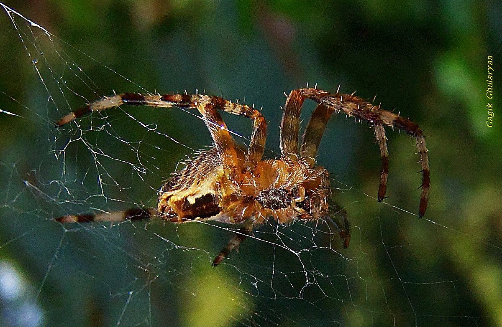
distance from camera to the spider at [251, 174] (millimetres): 44
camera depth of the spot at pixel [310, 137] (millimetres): 48
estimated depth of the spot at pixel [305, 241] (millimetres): 53
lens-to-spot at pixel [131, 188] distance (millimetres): 60
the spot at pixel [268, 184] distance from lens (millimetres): 44
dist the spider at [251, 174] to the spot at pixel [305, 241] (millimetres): 12
